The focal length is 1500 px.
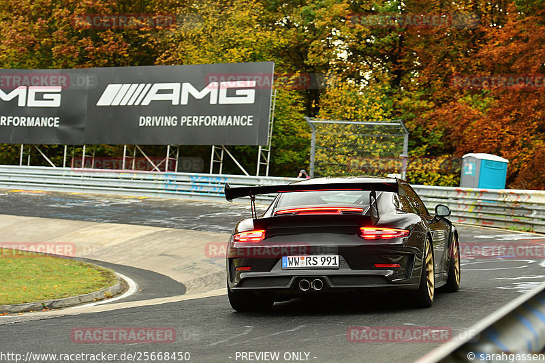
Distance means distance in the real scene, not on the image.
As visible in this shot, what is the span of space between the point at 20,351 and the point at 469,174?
36.9m

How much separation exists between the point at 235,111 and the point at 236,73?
60.6 inches

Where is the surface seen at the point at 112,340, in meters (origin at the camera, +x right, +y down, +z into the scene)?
(-1.32, 1.30, 12.36)

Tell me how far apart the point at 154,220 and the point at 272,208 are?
90.7 ft

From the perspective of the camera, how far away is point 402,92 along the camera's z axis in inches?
2916

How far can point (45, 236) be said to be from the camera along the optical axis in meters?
38.2

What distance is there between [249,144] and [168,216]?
15.4 metres

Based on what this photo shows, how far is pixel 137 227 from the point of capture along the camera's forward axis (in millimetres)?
39844

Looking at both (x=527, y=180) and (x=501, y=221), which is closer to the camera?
(x=501, y=221)

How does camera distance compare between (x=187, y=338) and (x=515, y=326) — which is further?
(x=187, y=338)

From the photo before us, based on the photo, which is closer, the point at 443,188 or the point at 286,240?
the point at 286,240

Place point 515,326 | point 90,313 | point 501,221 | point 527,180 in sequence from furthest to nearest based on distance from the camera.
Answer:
point 527,180
point 501,221
point 90,313
point 515,326

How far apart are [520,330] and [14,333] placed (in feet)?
33.2

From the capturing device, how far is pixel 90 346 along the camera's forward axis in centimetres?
1173

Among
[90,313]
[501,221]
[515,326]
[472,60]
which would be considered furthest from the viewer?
[472,60]

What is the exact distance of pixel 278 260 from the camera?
14.0 m

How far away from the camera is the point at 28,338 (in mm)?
12914

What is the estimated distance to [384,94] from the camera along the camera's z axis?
72875 millimetres

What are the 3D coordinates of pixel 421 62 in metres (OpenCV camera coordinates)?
(7.27, -5.83, 73.50)

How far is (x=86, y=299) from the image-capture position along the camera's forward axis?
21.7 meters

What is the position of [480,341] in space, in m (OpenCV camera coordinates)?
(0.52, 0.40, 3.79)

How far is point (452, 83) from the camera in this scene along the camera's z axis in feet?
228

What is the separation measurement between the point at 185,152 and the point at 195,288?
161 ft
